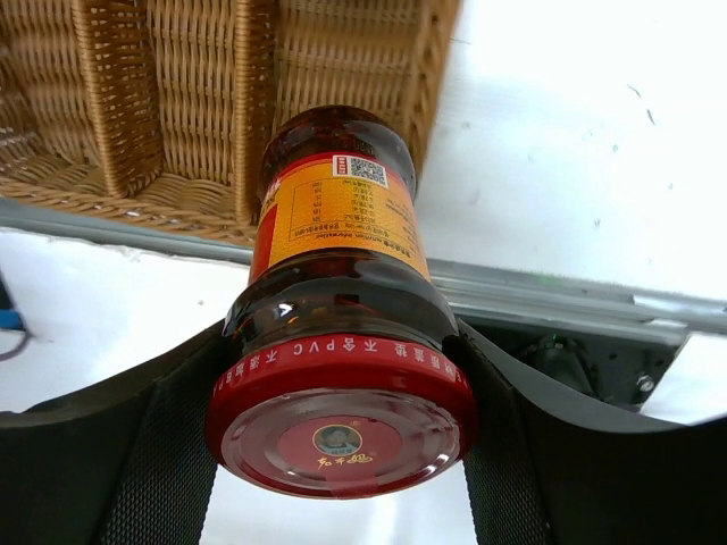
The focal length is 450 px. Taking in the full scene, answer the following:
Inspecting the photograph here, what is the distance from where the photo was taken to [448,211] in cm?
33.3

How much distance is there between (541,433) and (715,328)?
41.3 cm

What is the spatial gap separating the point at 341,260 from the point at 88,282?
0.381 metres

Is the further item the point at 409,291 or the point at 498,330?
the point at 498,330

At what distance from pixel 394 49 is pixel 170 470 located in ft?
0.841

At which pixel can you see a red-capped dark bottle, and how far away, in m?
(337, 285), 0.107 m

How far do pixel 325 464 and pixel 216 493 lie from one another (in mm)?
580

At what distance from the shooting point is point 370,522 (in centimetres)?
59.8

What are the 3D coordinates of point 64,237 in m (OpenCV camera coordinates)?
(-0.261, -0.036, 0.383)

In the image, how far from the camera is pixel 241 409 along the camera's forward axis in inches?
3.59

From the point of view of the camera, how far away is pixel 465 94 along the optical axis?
28.5cm

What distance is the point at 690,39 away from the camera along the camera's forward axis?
0.836 ft

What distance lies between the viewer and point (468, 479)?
119 millimetres

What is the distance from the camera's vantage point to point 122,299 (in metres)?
0.412

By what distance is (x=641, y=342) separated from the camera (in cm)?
37.9

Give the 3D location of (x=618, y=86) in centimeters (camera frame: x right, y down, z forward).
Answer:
(15.8, -11.9, 27.2)

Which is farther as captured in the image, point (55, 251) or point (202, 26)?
point (55, 251)
